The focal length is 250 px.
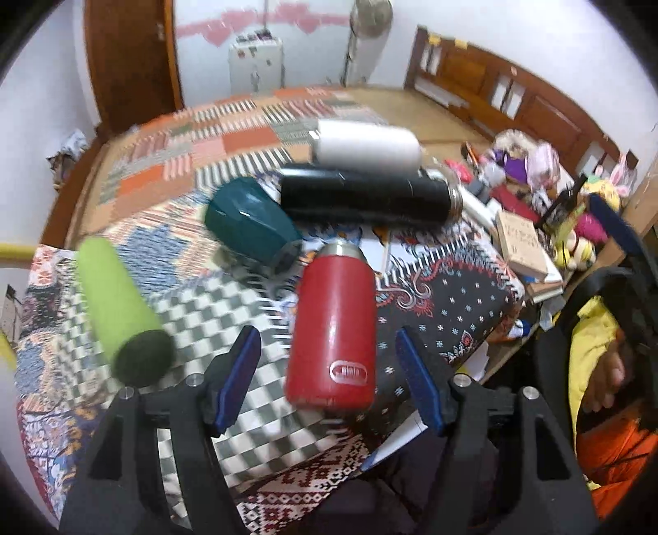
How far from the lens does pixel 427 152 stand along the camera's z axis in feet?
2.746

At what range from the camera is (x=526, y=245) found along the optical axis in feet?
1.410

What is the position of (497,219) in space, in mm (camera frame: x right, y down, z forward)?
(410, -112, 512)

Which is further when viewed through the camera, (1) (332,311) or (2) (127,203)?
(2) (127,203)

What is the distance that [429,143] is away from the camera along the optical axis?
891mm

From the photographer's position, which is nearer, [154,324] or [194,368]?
[154,324]

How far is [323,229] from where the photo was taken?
0.286 metres

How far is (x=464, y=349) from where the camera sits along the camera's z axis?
0.212 meters

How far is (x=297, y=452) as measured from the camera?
0.156 m

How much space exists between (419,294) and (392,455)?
0.257 metres

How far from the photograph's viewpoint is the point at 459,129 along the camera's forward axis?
1.083m

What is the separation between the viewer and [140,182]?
0.609 m

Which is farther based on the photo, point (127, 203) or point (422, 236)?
point (127, 203)

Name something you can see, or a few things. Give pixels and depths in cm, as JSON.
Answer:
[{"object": "green cup", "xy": [119, 305], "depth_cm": 14.7}, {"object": "black flask", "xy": [366, 198], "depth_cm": 25.4}, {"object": "white cup", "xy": [366, 144], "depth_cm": 27.5}, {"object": "teal cup", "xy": [251, 226], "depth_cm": 20.4}, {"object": "red flask", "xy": [333, 325], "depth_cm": 12.4}]

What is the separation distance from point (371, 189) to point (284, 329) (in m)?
0.162

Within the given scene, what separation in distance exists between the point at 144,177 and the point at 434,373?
0.898 m

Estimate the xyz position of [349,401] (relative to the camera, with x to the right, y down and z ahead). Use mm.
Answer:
(9, 64, 106)

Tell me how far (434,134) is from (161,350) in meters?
1.208
